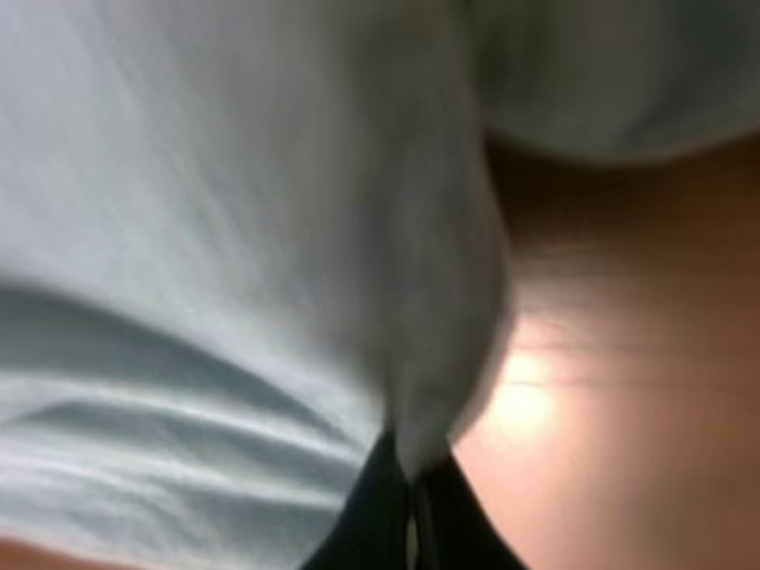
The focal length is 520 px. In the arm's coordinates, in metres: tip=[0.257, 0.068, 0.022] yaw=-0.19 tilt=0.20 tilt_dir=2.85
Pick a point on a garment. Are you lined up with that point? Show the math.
Garment: at (167, 144)
Going straight down, the gripper lands at: (437, 365)
Gap right in the image ≈ -0.062 m
Gap up in the image ≈ 0.052 m
Image right, in the arm's axes = (cos(yaw), sin(yaw)) = (cos(-0.19), sin(-0.19)) = (0.982, -0.189)
Image up, in the arm's axes = (-sin(yaw), cos(yaw)) = (0.189, 0.982)
Move = gap right · image right + gap up · image up = -0.062 · (0.982, -0.189) + 0.052 · (0.189, 0.982) = (-0.051, 0.063) m
Goal = tip + move = (0.257, 0.068) + (-0.051, 0.063) = (0.206, 0.131) m
Length of the move = √((-0.051)² + 0.063²) = 0.081 m
Lined up (within 0.02 m)? 0.081 ≥ 0.02, so no
